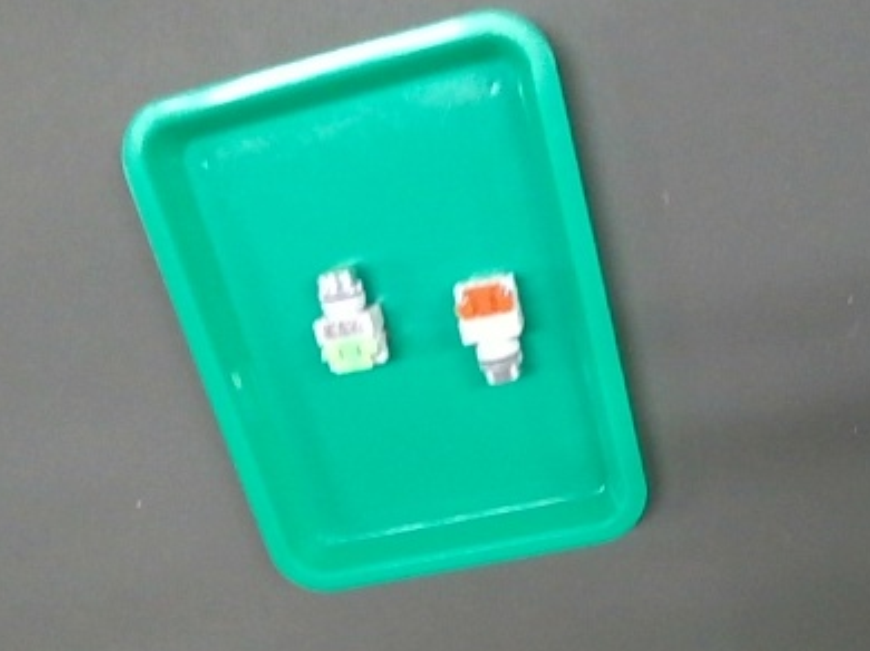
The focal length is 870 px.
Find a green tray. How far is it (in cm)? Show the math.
Location: (409, 159)
Edges: (324, 55), (452, 567)
Apparent size = sqrt((452 - 324)^2 + (567 - 55)^2) = 528 px
Actual size ≈ 33.1 cm
Depth = focal length * actual size / apparent size = 870 * 33.1 / 528 = 54.5 cm
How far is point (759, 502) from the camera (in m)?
0.590
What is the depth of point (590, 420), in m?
0.575
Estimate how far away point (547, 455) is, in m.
0.587
